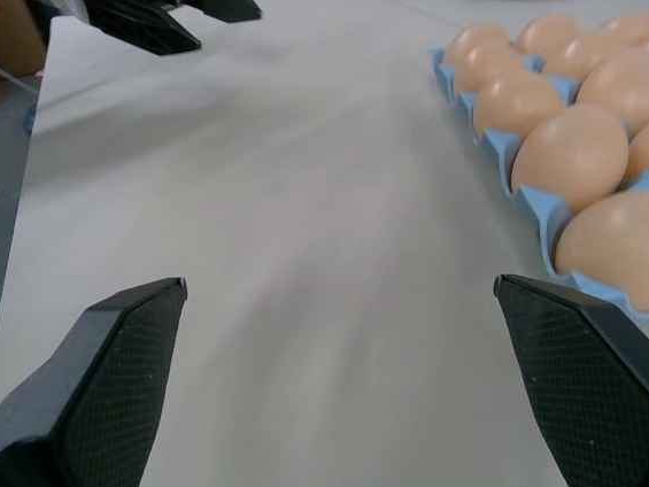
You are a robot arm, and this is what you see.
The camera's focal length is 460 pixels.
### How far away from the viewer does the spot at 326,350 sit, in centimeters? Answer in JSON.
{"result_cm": 17.0}

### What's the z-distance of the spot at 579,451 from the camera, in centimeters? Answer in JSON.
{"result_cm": 7.1}

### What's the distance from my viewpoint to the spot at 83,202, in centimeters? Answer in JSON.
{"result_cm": 26.8}

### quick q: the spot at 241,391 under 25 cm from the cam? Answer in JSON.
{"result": true}

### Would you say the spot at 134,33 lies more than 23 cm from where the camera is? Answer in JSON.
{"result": true}

